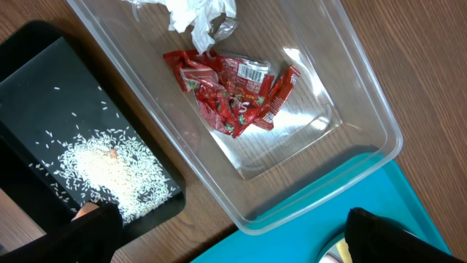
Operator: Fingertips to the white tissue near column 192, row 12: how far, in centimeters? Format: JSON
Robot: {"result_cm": 21}
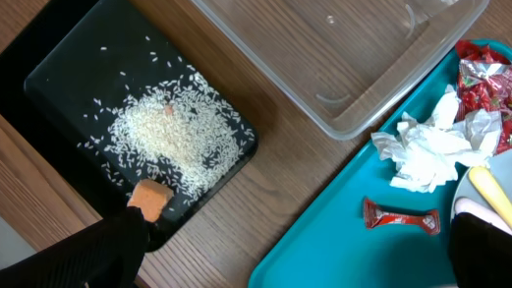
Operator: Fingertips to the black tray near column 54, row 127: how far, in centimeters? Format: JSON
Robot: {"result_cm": 40}
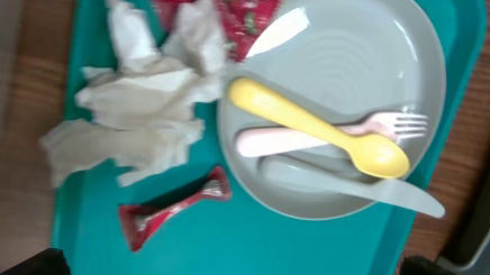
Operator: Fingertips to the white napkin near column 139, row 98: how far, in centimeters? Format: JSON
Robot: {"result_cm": 14}
